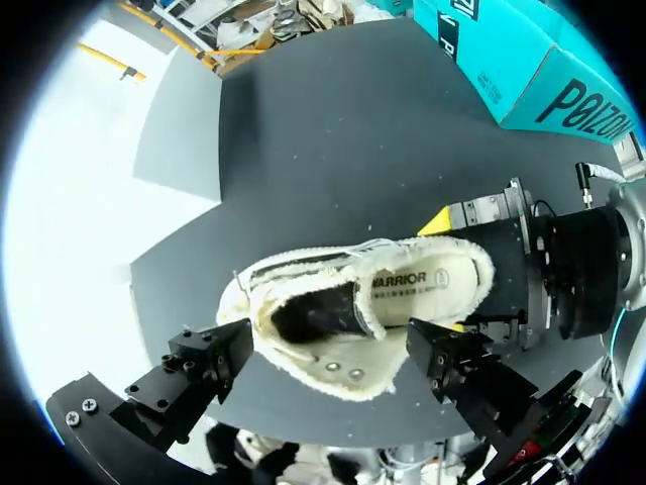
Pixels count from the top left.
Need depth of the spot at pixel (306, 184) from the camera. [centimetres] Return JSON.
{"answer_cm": 22.7}
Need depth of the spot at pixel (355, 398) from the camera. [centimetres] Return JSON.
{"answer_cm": 10.6}
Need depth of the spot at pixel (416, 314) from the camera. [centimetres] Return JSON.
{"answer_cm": 15.8}
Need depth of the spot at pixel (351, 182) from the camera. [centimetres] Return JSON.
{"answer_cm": 21.4}
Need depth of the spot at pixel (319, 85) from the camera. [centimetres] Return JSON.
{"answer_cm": 22.8}
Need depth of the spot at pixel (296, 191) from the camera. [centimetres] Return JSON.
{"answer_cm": 23.0}
